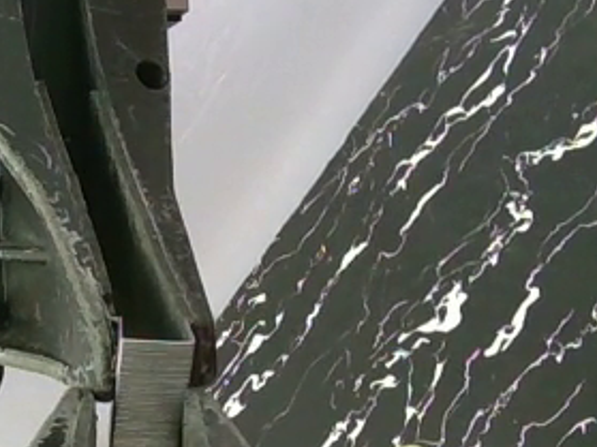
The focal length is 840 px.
- 180cm — is pixel column 230, row 146 closer than that to the camera? (yes/no)
= yes
- How far away does pixel column 326, row 227 sit from the point where this was shot in centimeters?
= 74.2
- Could you check if pixel column 292, row 441 is closer to the camera than 30cm? (yes/no)
= no
- I'd like to know which is nearer the camera: pixel column 1, row 298 or pixel column 373, row 63.
= pixel column 1, row 298
